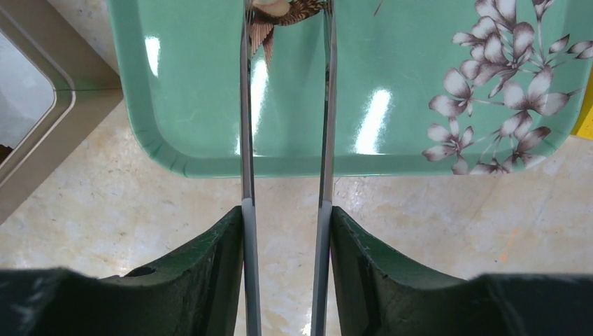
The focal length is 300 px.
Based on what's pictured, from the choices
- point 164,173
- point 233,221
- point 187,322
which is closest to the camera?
point 187,322

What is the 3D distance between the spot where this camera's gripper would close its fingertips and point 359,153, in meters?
0.10

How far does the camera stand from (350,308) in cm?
8.7

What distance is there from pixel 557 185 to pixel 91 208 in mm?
381

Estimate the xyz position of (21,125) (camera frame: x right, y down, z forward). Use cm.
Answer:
(-20.6, -3.3, 22.3)

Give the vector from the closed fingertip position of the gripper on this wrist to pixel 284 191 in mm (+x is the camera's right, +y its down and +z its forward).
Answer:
(-6, -3, 95)

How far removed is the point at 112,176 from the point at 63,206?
5.6 centimetres

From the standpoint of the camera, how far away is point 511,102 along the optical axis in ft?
0.70

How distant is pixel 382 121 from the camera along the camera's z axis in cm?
22.1

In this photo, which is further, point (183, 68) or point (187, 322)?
point (183, 68)

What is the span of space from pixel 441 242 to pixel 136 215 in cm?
26.0

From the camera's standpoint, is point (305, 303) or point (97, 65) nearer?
point (97, 65)

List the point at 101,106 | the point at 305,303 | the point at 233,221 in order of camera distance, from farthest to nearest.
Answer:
the point at 305,303, the point at 101,106, the point at 233,221

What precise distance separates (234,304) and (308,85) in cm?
15.6

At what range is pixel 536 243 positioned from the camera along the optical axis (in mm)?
251

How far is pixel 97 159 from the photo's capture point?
24.1 centimetres

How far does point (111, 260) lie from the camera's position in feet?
0.88

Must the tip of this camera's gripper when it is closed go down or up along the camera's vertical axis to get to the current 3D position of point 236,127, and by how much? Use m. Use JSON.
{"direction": "up", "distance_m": 0.052}

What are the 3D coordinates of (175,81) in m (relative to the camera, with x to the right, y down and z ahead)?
(-0.088, -0.064, 0.217)

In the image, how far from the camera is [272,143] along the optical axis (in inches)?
9.00

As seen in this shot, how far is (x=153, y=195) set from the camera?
0.25 meters

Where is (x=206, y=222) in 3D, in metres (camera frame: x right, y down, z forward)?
(-0.076, 0.045, 0.255)

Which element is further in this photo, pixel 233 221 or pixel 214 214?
pixel 214 214

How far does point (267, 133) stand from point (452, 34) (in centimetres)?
14.4

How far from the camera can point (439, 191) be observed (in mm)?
240

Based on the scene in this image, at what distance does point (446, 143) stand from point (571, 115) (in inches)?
3.10

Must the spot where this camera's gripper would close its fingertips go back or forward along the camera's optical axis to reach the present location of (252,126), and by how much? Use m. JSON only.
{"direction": "forward", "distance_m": 0.076}
